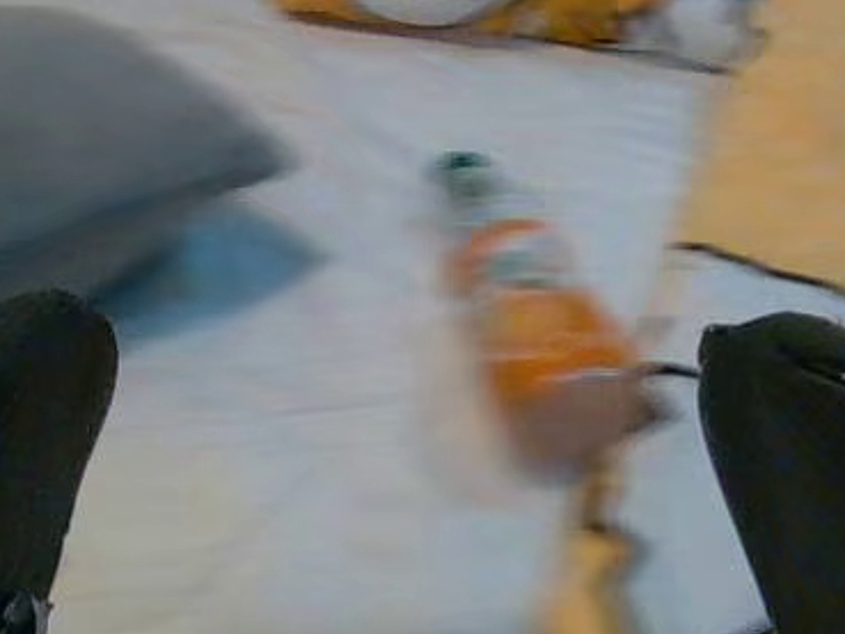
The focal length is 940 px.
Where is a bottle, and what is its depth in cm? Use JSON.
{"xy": [562, 369], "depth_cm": 34.5}
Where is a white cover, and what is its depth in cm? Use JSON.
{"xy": [308, 568], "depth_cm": 35.7}
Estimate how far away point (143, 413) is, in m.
0.428
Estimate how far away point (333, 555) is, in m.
0.360
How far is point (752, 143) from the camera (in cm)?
47.4
